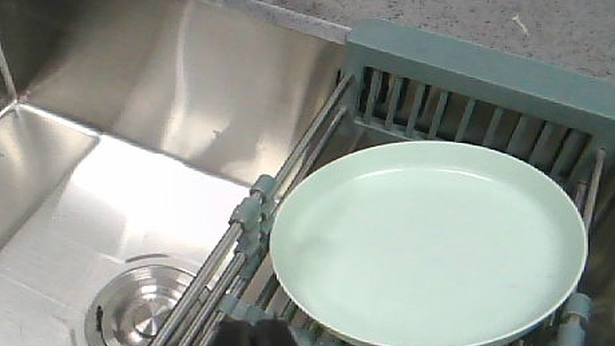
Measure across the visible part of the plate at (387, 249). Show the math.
True size ≈ 17.7 cm
Edges: (270, 249), (586, 249)
Size in pixels = 586 − 270 = 316 px
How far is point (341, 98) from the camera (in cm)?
47.6
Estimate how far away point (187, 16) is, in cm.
53.6
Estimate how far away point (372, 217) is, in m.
0.44
